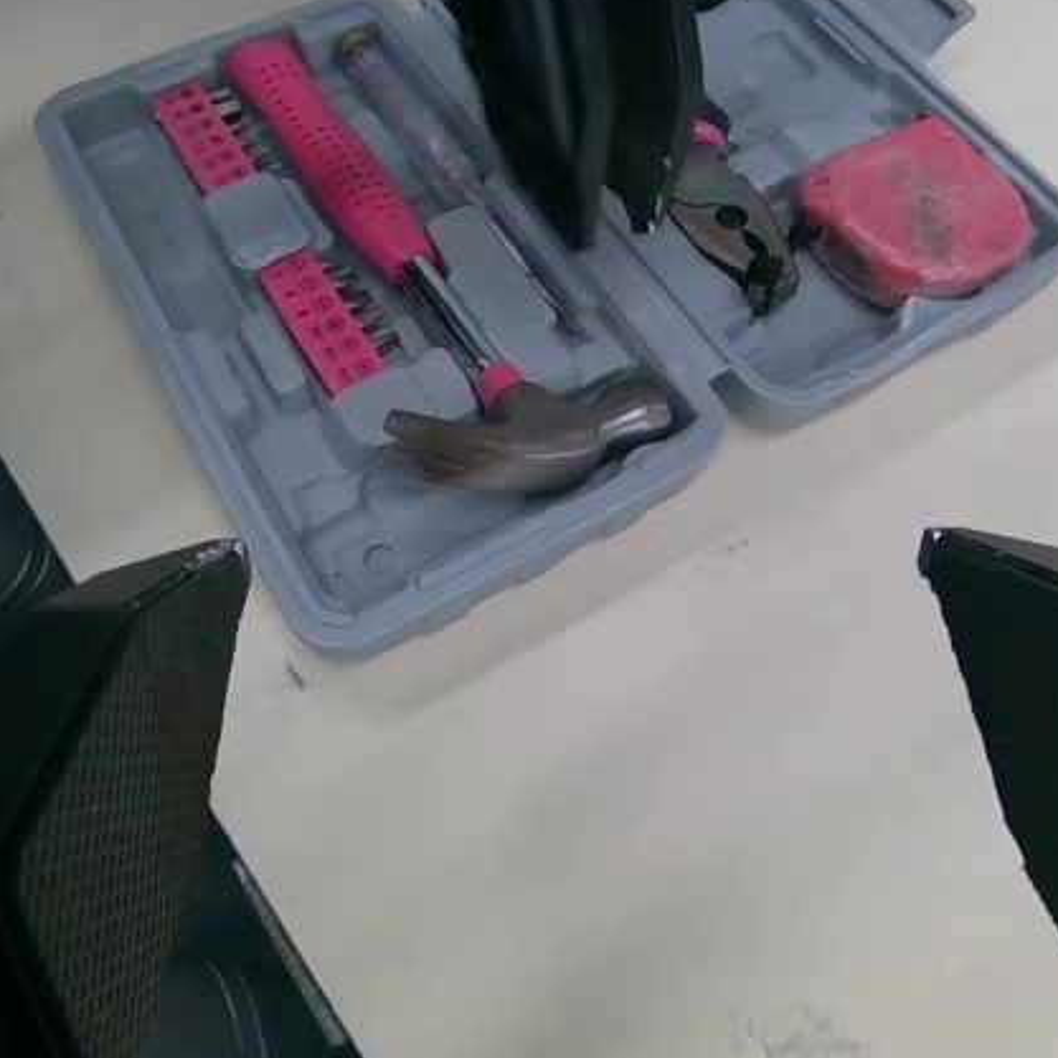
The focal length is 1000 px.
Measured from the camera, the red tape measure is 28.8 cm away.
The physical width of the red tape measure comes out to 6.2 cm.
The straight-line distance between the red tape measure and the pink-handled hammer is 16.3 cm.
